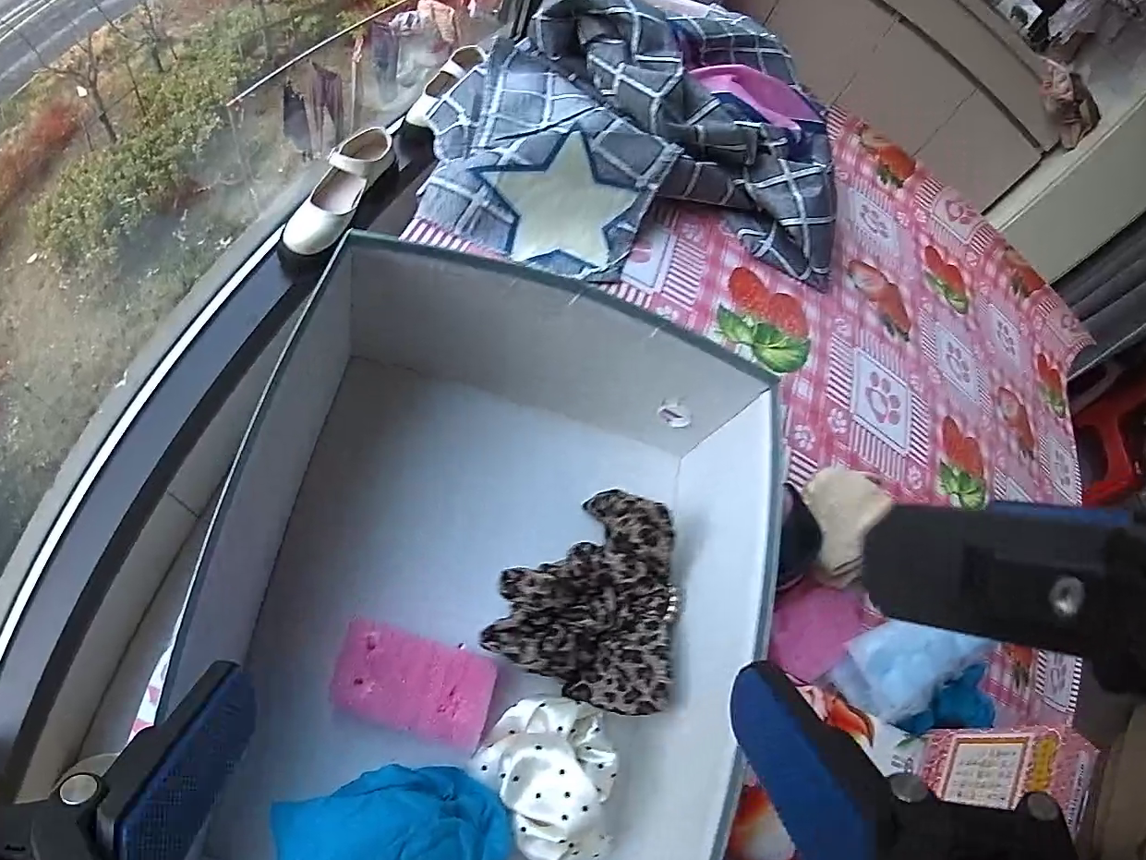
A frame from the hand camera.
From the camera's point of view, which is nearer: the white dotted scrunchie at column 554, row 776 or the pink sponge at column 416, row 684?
the white dotted scrunchie
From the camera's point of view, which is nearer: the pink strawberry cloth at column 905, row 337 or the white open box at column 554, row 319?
the white open box
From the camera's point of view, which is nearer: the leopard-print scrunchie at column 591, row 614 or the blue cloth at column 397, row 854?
the blue cloth
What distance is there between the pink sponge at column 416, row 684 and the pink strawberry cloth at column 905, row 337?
505 millimetres
